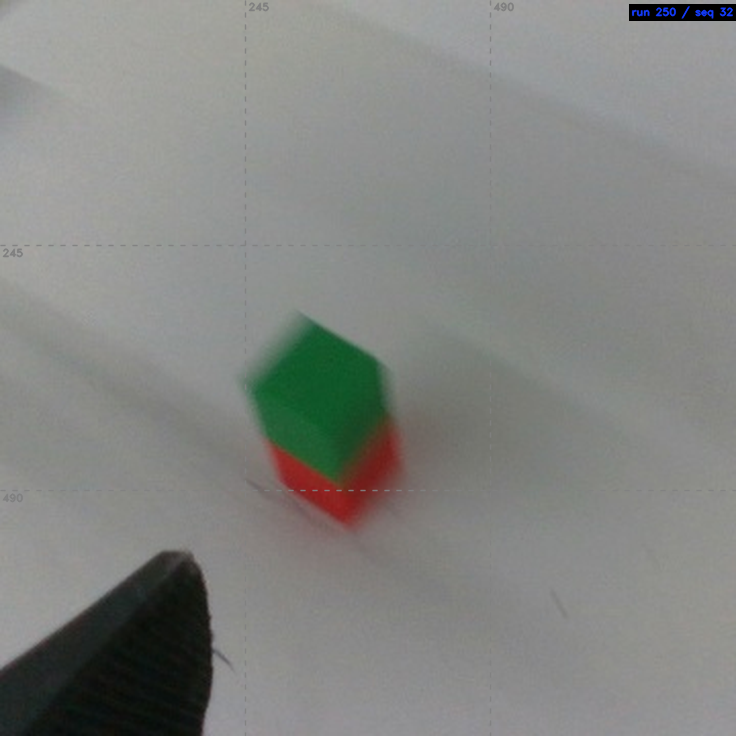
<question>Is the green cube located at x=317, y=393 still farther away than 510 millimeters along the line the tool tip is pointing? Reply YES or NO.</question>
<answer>NO.</answer>
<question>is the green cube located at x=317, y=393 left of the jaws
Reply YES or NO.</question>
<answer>YES.</answer>
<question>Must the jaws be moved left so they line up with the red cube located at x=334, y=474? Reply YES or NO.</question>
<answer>YES.</answer>
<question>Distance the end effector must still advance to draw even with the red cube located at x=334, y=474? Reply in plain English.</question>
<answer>Approx. 327 millimeters.</answer>
